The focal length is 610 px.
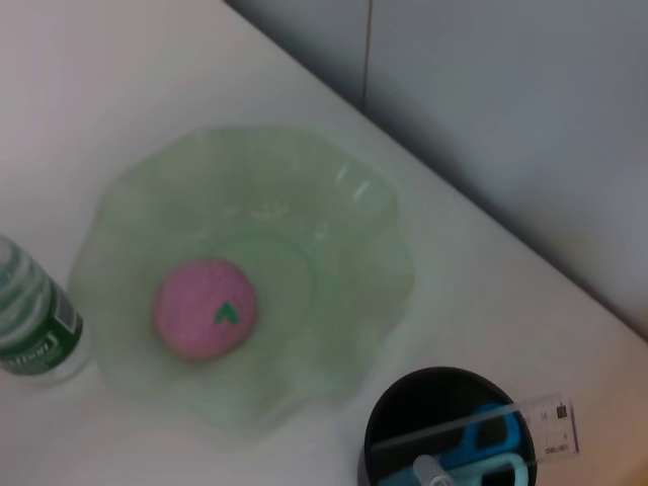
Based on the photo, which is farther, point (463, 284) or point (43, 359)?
point (463, 284)

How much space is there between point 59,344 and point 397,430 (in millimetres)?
209

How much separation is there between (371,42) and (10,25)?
0.34 metres

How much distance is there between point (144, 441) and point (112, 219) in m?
0.15

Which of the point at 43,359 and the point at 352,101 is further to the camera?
the point at 352,101

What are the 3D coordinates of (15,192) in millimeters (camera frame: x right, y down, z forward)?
(-246, -40, 483)

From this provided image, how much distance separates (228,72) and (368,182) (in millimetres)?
194

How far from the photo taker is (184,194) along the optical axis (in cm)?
44.6

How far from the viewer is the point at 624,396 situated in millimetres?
413

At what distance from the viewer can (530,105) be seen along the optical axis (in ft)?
1.32

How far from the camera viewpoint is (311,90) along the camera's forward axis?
53.3 cm

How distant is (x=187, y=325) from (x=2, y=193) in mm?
216

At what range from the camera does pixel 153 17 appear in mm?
575

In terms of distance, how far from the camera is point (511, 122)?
16.65 inches

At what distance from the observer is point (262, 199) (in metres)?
0.47

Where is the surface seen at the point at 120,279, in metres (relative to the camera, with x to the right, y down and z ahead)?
(-0.139, 0.024, 0.409)

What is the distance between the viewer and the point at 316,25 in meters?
0.53

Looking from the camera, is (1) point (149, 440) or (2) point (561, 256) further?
(2) point (561, 256)

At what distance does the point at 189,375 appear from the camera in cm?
41.7

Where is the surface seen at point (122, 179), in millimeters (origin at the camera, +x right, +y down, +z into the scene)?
(-142, -44, 421)

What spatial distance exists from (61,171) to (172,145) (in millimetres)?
121

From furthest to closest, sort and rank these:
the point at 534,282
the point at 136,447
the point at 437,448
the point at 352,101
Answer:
the point at 352,101, the point at 534,282, the point at 136,447, the point at 437,448

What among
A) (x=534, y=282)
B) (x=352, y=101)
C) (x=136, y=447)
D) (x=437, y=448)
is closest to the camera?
(x=437, y=448)
